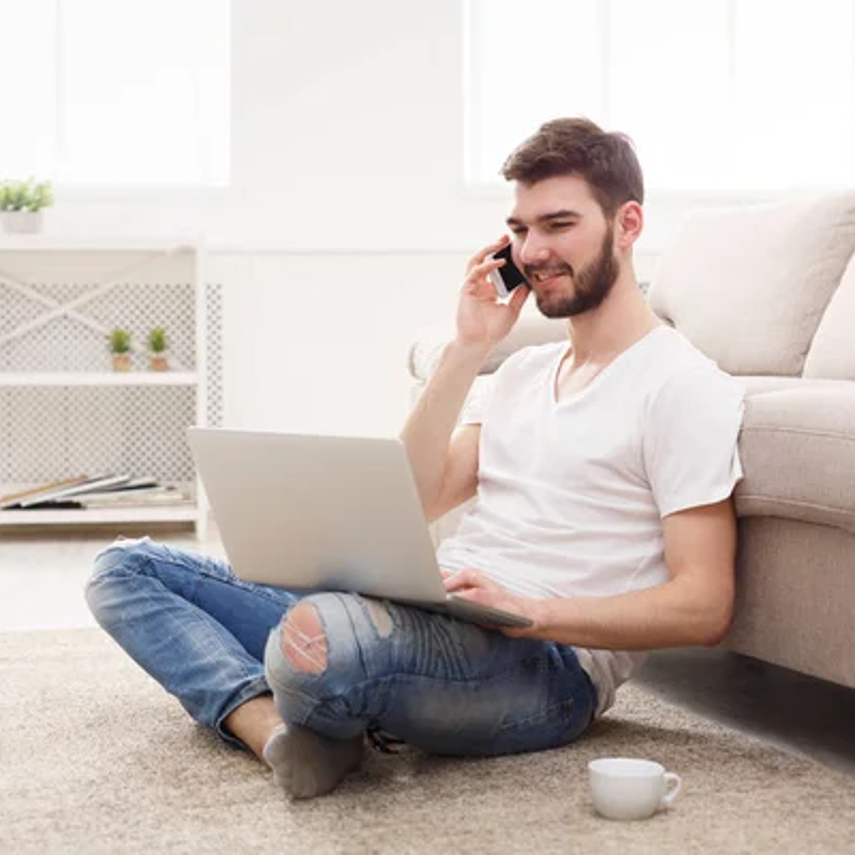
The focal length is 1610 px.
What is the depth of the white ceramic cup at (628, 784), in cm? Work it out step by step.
Opposite edges: (588, 788), (681, 788)
Physical size ~ 10.2 cm
Size in the image = 681 - 588 = 93 px
Depth = focal length * physical size / size in the image = 1610 * 10.2 / 93 = 176.6 cm
